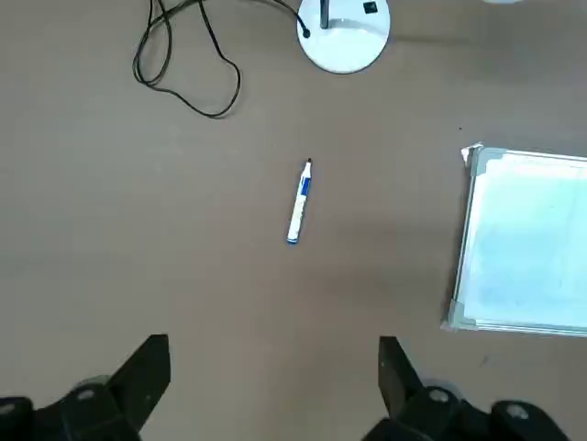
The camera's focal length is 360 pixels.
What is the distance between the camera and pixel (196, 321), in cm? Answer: 58.2 cm.
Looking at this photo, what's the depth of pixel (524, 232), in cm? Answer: Depth: 57.0 cm.
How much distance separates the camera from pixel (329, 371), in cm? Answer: Pixel (329, 371) sits about 59.6 cm away.
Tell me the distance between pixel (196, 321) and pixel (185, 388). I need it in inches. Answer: Around 4.7 in.
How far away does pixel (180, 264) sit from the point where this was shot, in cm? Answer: That's 57.1 cm.
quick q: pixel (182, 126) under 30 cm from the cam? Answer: Nope.
